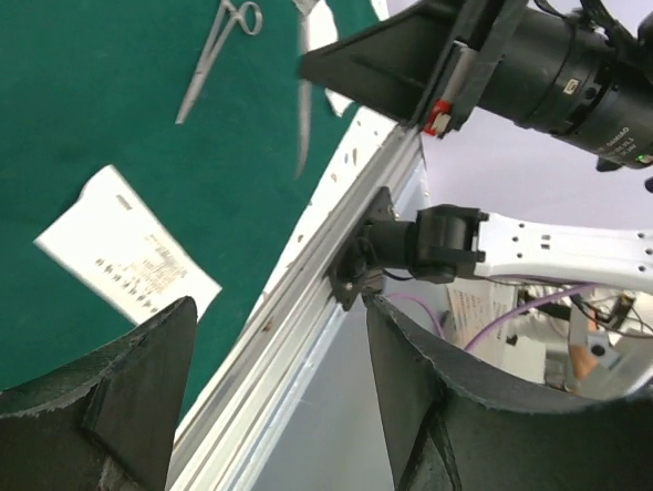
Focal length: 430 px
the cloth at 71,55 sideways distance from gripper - 0.120 m left
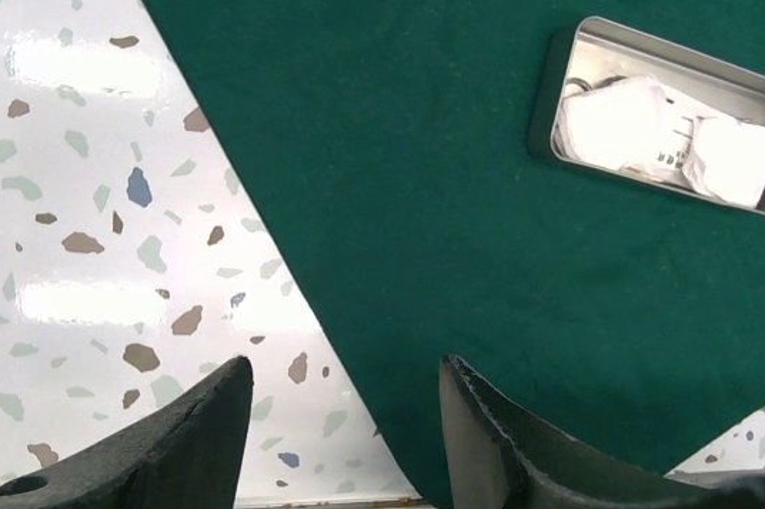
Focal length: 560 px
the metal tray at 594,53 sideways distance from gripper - 0.153 m right
